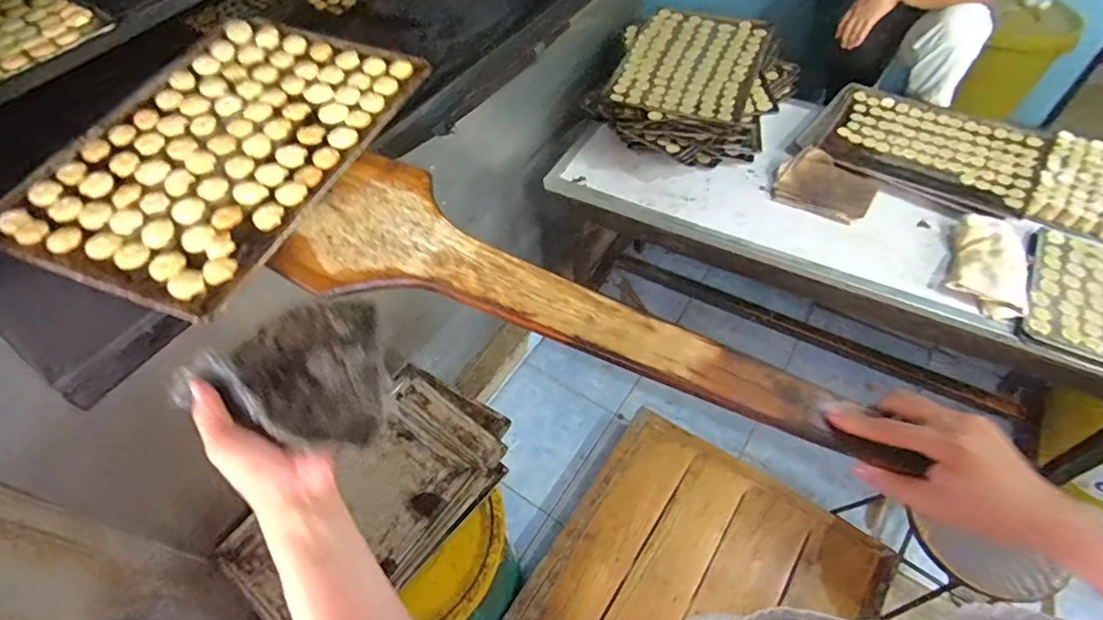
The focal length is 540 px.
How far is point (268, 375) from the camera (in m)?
0.469
